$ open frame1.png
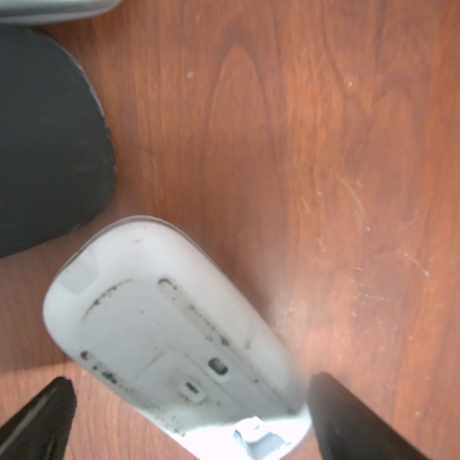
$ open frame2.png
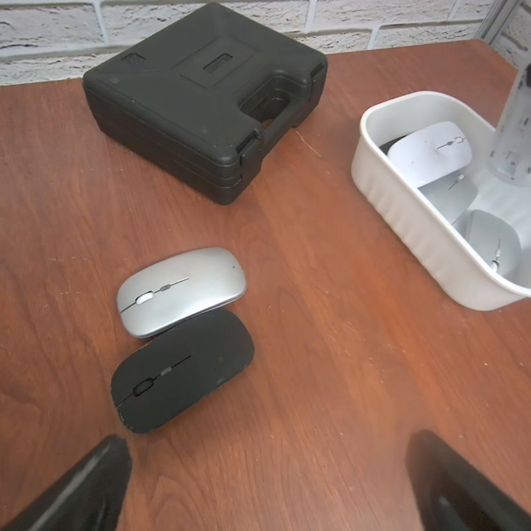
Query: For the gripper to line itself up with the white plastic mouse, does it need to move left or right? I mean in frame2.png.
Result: right
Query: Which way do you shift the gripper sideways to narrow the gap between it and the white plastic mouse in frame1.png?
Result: left
